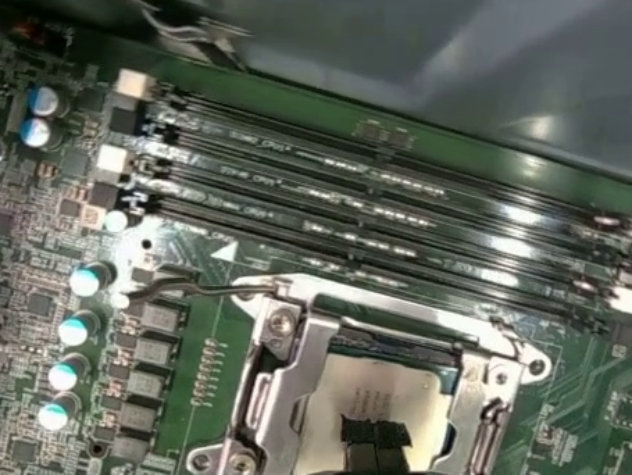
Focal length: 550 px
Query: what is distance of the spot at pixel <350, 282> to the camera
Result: The spot at pixel <350, 282> sits about 6.6 in away.
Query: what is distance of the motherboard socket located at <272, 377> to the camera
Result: The motherboard socket located at <272, 377> sits about 6.4 in away.
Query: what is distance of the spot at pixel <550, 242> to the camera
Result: The spot at pixel <550, 242> sits about 6.5 in away.
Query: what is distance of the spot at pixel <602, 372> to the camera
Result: The spot at pixel <602, 372> sits about 6.8 in away.
